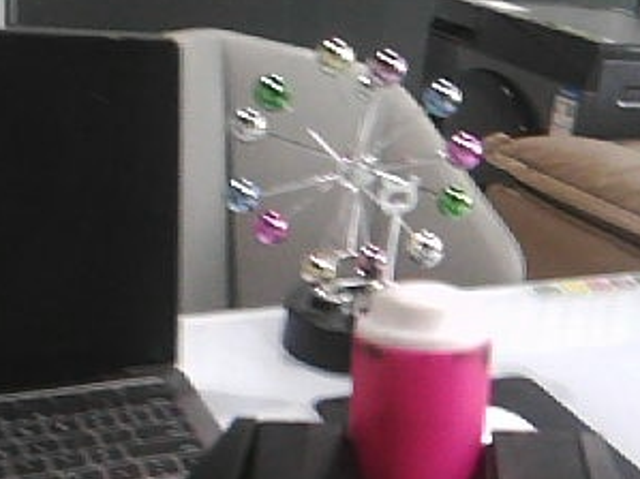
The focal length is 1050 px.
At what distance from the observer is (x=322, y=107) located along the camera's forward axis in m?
0.964

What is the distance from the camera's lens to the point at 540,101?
201.1cm

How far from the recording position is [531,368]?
73.6 centimetres

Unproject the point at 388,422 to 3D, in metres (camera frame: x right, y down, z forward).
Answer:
(0.007, 0.018, 0.103)

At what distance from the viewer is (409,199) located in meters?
0.693

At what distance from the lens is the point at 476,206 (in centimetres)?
94.2

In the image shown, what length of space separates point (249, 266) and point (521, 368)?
1.005ft

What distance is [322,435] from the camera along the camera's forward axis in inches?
4.40

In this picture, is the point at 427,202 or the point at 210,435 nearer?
the point at 210,435

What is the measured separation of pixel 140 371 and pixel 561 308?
36.5cm

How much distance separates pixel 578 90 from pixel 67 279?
1.454m

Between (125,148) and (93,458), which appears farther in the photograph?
(125,148)

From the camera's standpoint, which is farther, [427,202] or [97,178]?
[427,202]

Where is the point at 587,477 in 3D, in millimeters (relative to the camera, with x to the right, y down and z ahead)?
(26, 23, 99)

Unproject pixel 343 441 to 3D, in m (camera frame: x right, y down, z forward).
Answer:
(0.002, 0.021, 0.111)

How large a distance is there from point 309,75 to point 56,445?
0.498m

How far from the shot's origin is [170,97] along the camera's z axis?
63.5 centimetres

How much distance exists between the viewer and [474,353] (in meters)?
0.103

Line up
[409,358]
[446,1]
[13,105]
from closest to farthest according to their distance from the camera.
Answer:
1. [409,358]
2. [13,105]
3. [446,1]

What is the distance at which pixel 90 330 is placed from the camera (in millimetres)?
642

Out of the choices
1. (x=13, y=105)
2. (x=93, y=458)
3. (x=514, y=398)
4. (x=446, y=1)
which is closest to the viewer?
(x=93, y=458)

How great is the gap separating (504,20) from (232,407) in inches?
65.40

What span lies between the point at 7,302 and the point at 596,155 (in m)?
1.236
